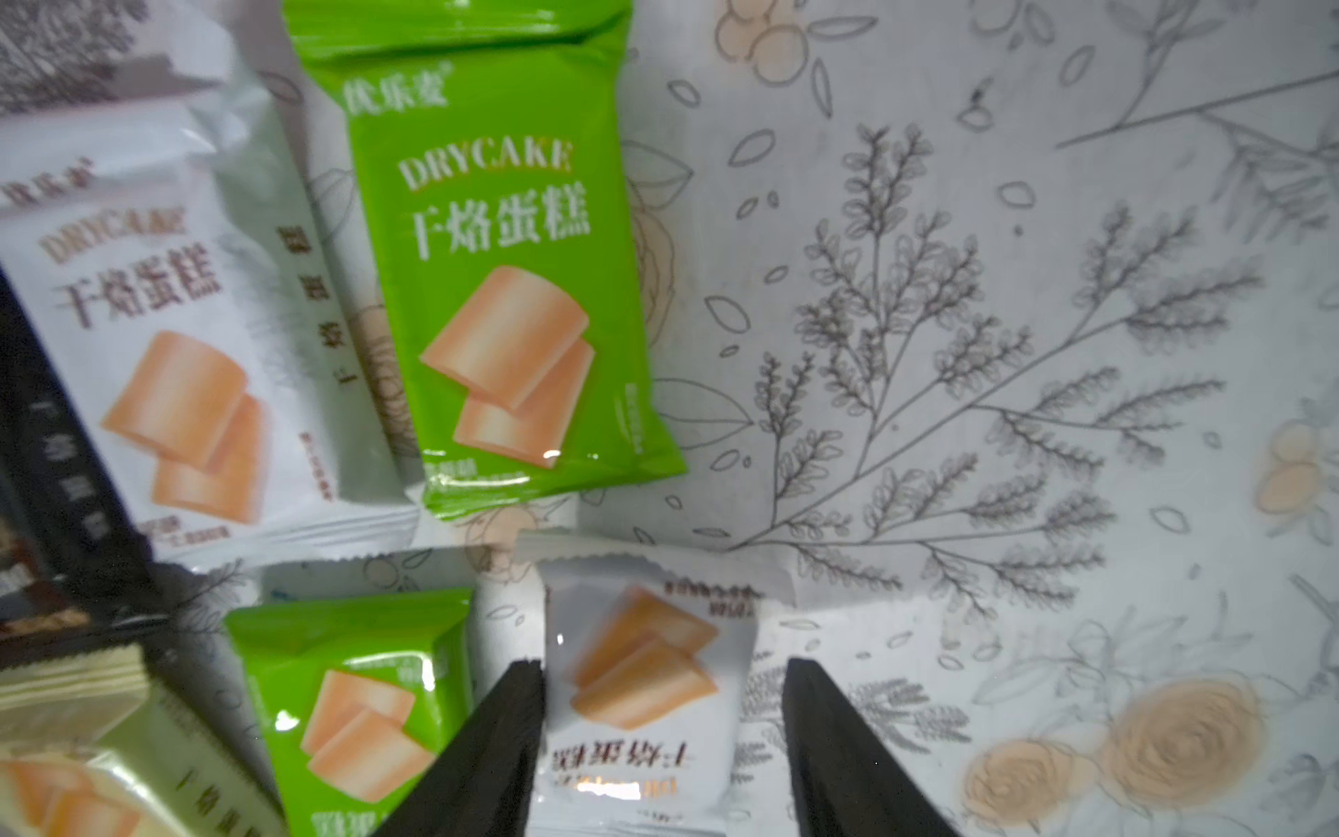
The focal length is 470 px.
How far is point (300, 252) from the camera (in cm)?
8.3
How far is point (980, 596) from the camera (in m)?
0.107
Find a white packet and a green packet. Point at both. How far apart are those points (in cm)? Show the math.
White packet: at (648, 646), depth: about 9.1 cm
Green packet: at (356, 667), depth: about 9.4 cm
Offset in the image plane: about 5.9 cm
Depth offset = 9.4 - 9.1 = 0.3 cm
Distance = sqrt(offset in the image plane^2 + depth offset^2) = sqrt(5.9^2 + 0.3^2) = 5.9 cm
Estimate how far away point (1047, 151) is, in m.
0.085
